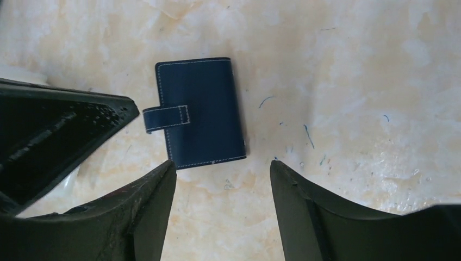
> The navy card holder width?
Approximately 9.2 cm.
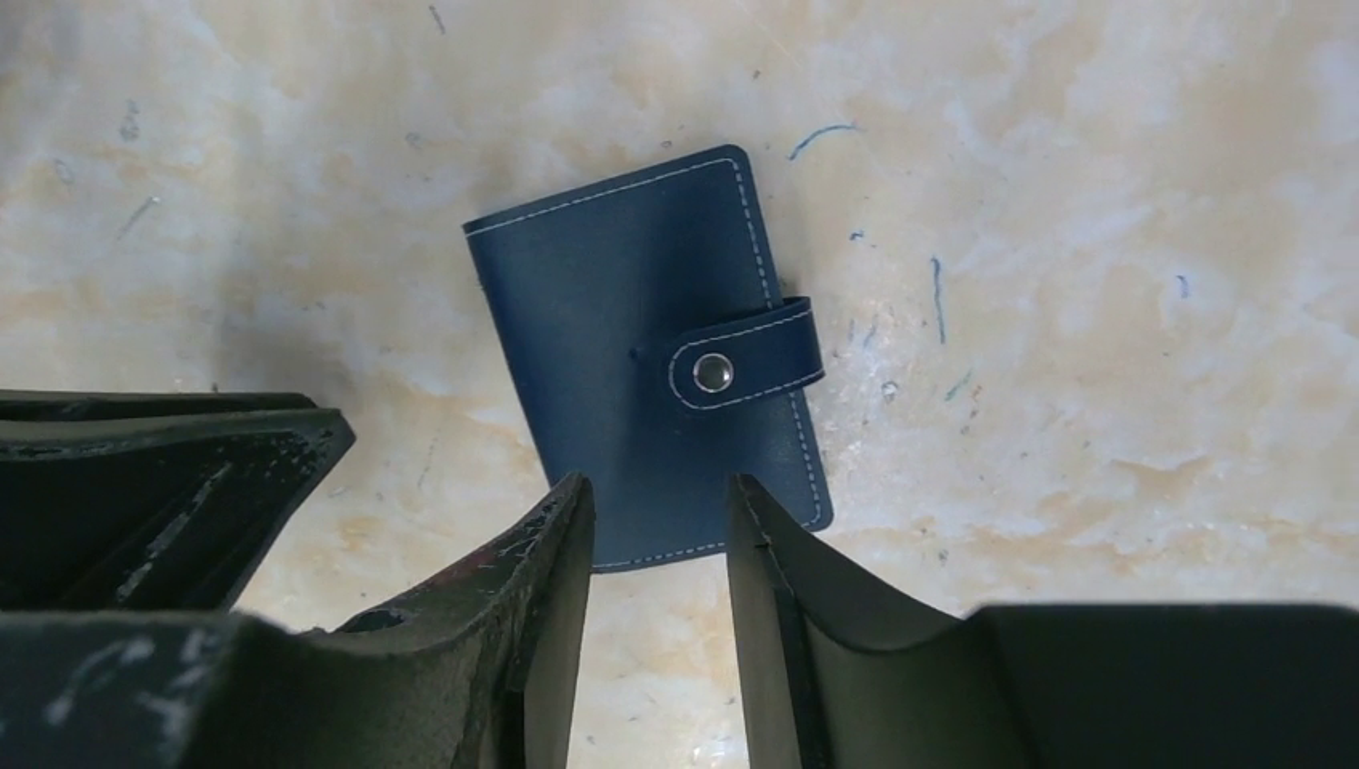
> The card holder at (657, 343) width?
Approximately 8.1 cm.
